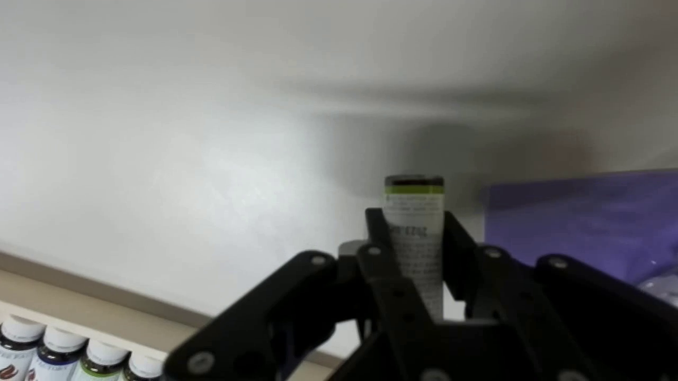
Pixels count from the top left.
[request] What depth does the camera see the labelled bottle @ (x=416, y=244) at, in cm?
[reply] Roughly 14.8 cm
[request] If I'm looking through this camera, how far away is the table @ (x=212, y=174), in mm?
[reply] Roughly 198 mm
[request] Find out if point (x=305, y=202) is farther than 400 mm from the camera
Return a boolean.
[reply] False
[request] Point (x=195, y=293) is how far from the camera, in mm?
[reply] Roughly 217 mm
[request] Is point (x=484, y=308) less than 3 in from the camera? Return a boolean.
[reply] False
